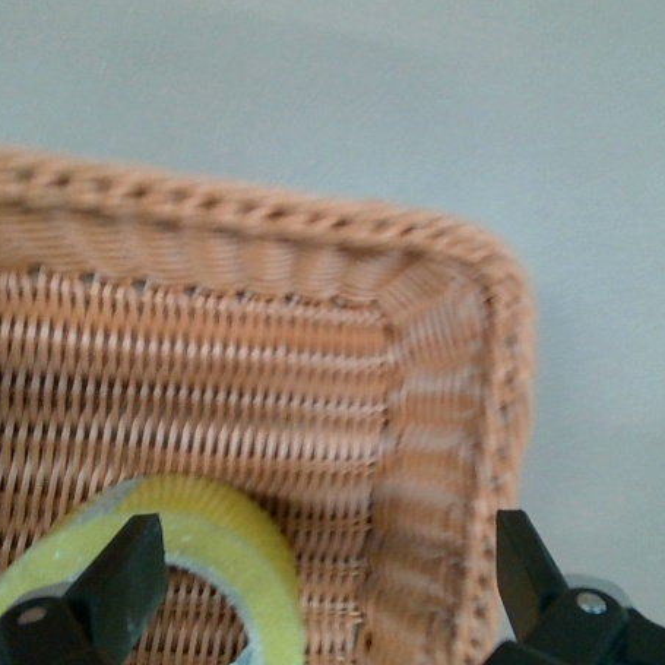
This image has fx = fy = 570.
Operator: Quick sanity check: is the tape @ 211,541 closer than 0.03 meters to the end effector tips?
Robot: No
